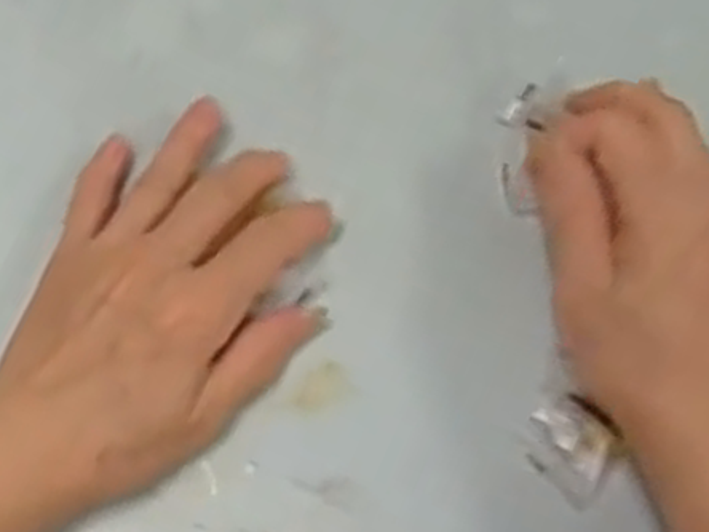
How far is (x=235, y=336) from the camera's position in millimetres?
417

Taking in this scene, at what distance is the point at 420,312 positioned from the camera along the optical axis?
0.457 metres

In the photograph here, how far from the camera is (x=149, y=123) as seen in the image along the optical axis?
1.527 ft

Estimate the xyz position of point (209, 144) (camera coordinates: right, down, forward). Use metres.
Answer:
(-0.055, -0.046, 0.456)

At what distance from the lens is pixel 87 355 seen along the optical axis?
39.0 centimetres

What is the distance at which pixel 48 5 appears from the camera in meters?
0.482

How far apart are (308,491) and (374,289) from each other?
0.260 feet

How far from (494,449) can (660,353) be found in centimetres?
7.1

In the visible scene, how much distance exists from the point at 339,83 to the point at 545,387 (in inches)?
5.58

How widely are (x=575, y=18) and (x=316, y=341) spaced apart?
0.174m

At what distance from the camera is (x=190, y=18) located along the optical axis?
19.27 inches

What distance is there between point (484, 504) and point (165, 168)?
163mm

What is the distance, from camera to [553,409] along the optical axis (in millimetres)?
441

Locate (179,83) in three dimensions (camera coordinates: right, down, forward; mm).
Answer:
(-69, -72, 476)

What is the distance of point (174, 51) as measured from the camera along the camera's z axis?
0.482 metres

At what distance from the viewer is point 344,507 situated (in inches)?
16.93

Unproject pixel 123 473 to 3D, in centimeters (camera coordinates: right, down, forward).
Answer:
(-7.5, 6.8, 39.2)

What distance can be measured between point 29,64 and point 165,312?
0.137m
